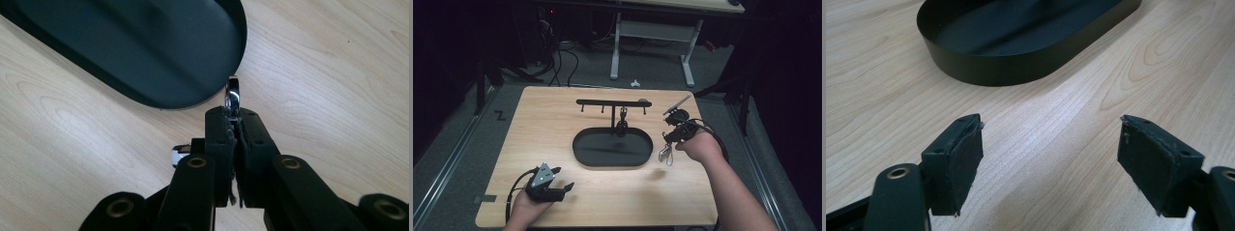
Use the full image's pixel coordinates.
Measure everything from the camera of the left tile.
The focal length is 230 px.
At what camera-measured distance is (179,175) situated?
0.068 meters

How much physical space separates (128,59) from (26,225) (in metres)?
0.208

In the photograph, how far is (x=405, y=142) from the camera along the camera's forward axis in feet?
0.839

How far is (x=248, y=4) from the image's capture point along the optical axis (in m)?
0.261

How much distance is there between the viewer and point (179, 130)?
25.3 centimetres

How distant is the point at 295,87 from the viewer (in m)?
0.257

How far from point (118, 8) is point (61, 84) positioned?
0.343ft

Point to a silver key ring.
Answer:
[231,95]

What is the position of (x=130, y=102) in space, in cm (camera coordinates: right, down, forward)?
(-8.1, -1.4, 25.4)

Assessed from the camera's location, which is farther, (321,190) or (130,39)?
(130,39)

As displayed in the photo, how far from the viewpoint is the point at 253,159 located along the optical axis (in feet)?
0.257

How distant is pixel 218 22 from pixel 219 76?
59mm

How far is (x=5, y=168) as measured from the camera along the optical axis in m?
0.249

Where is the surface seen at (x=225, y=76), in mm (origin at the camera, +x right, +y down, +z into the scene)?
(23, -42, 253)

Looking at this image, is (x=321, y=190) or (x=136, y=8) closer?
(x=321, y=190)

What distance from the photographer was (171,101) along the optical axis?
253 mm

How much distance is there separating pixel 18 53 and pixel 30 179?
138 mm
